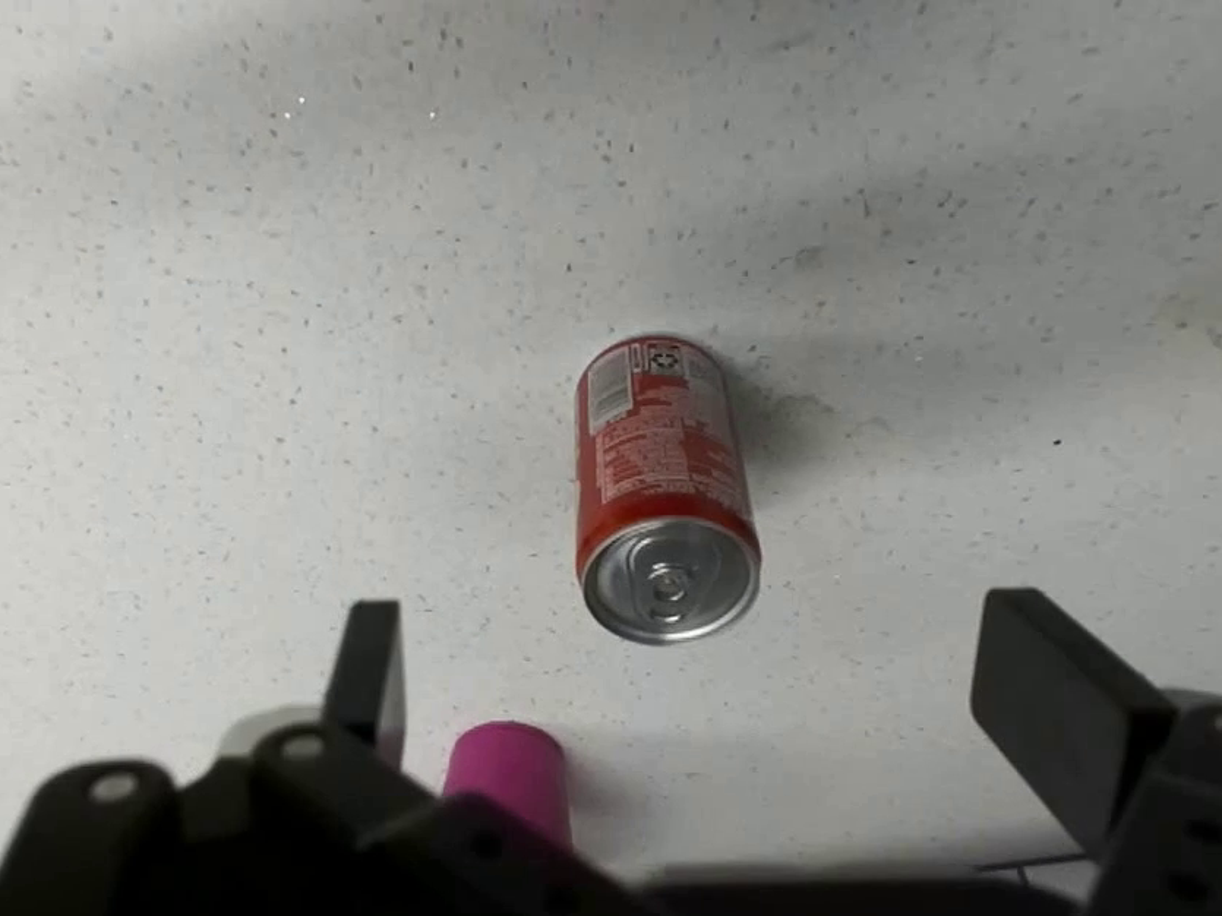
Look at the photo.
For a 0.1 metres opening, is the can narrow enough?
yes
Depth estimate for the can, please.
0.312 metres
